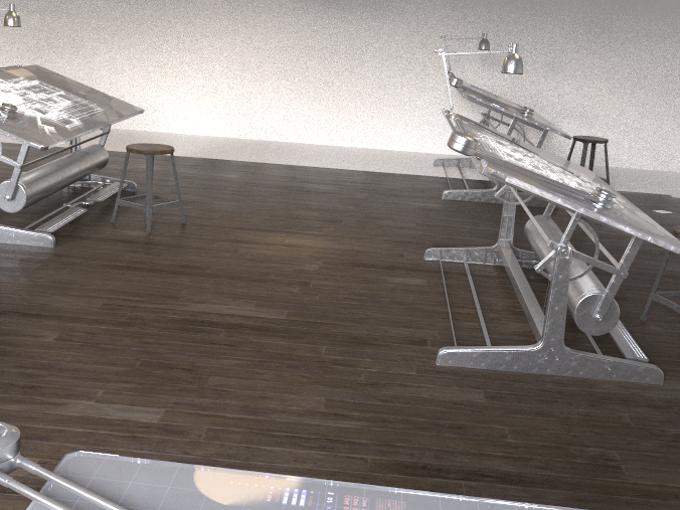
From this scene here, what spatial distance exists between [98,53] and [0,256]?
18.0ft

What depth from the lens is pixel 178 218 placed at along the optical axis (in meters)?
6.18

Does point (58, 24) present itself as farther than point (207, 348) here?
Yes

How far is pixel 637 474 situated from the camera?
309cm

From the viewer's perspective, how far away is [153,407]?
131 inches

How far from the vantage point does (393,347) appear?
409 centimetres

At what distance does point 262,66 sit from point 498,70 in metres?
2.63

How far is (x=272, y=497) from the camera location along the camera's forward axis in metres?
1.31

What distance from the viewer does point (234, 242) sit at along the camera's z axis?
5667 mm

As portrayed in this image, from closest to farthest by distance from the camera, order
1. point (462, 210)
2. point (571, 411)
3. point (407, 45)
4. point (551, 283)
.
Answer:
point (571, 411)
point (551, 283)
point (462, 210)
point (407, 45)

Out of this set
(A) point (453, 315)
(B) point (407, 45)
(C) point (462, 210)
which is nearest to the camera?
(A) point (453, 315)

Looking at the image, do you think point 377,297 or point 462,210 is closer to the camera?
point 377,297

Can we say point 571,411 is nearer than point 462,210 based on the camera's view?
Yes

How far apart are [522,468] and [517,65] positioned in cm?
221

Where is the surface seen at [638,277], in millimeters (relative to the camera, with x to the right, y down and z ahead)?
(1852, 136, 5545)

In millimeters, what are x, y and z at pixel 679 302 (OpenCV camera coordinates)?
(1931, 267, 5084)

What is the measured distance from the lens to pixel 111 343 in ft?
12.8

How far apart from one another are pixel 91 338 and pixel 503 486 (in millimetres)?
1944

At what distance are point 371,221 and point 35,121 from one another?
2.43 meters

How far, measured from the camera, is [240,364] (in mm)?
3773

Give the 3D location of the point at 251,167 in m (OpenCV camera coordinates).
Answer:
(-0.83, -0.82, 8.33)

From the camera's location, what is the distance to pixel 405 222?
656cm

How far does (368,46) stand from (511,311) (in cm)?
572
